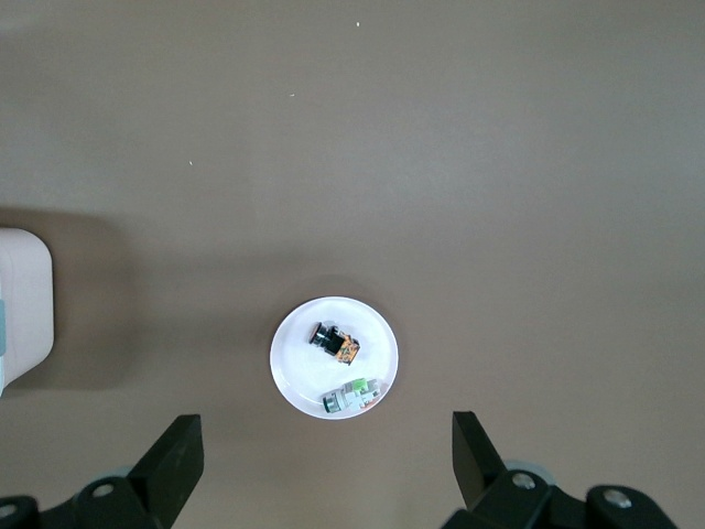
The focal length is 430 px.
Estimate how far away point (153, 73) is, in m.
0.569
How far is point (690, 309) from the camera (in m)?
0.645
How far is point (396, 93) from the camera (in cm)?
58.6
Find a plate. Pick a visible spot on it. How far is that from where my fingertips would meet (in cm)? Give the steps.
Where the fingertips would meet: pixel (326, 421), depth ≈ 16.4 cm
Plate: pixel (306, 374), depth ≈ 63.0 cm
Forward = object depth - fingertip depth = 63.0 - 16.4 = 46.6 cm
Right of the fingertips ≈ -6.0 cm
Down from the fingertips ≈ 10.0 cm
Straight-line distance = sqrt(forward^2 + right^2 + down^2) = sqrt(46.6^2 + (-6.0)^2 + 10.0^2) = 48.0 cm
